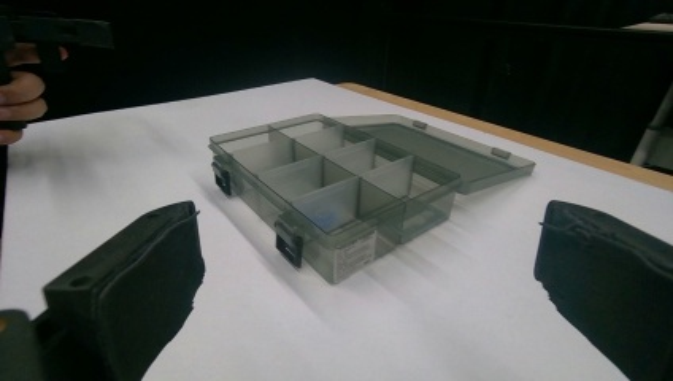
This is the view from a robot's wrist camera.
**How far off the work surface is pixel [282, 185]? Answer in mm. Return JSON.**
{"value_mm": 27}

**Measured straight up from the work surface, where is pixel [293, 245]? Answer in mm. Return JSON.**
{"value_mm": 22}

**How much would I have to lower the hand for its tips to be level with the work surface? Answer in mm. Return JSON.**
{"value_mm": 103}

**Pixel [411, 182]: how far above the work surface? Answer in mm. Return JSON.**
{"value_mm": 19}

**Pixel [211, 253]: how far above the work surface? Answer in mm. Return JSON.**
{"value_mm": 0}

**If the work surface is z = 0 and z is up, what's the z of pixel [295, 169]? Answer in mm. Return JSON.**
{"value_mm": 38}

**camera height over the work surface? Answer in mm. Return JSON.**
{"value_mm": 164}

